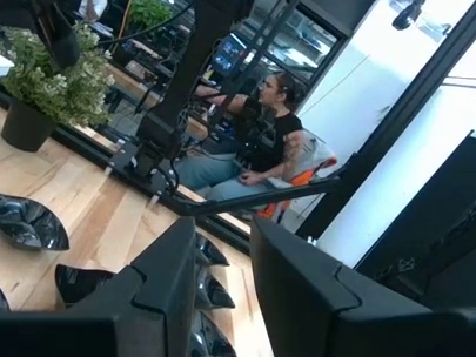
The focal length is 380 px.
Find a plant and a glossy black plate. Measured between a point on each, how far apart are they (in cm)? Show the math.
Plant: pixel (149, 12), depth: about 199.6 cm
Glossy black plate: pixel (209, 348), depth: about 42.3 cm
Gap in the image plane: about 105.9 cm
Depth gap = 199.6 - 42.3 = 157.3 cm
Straight-line distance = sqrt(gap in the image plane^2 + depth gap^2) = sqrt(105.9^2 + 157.3^2) = 189.6 cm
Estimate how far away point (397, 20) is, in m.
3.58
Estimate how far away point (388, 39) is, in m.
3.63
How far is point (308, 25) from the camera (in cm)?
384.2
